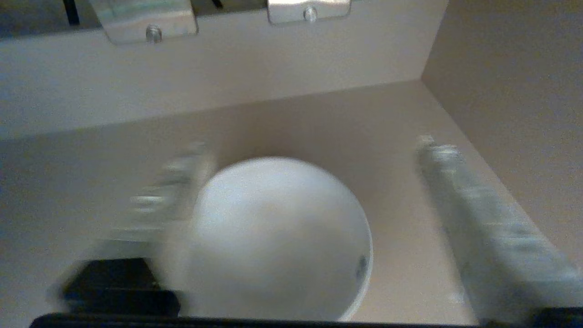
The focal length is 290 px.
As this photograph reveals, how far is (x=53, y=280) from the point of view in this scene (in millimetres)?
227

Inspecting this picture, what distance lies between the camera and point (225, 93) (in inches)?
12.70

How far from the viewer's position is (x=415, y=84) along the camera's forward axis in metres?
0.356

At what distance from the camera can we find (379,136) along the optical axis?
0.310 metres

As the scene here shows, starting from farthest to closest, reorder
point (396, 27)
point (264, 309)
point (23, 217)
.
point (396, 27)
point (23, 217)
point (264, 309)

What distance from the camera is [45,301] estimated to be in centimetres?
21.8

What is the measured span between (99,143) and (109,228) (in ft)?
0.328

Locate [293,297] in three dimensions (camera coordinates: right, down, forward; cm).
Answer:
(-0.1, 9.6, 21.4)

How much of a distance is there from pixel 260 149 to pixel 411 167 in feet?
0.492

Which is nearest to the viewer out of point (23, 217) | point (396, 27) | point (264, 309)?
point (264, 309)

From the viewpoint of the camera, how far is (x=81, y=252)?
0.239 metres

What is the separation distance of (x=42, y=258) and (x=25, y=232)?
3.3 cm

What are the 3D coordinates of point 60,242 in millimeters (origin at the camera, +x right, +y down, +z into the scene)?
(-196, 64, 244)

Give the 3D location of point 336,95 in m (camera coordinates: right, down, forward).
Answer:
(0.050, -0.083, 0.346)

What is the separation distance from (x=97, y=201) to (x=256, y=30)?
21.8 cm

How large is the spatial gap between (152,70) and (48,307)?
0.218 m

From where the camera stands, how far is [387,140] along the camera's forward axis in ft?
1.004

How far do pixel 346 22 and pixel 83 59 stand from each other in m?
0.259

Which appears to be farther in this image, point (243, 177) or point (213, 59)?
point (213, 59)

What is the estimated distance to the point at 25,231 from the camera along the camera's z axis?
247 millimetres

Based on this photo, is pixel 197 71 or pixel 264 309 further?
pixel 197 71

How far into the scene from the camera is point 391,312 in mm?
208

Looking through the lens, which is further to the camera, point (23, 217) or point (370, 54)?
point (370, 54)
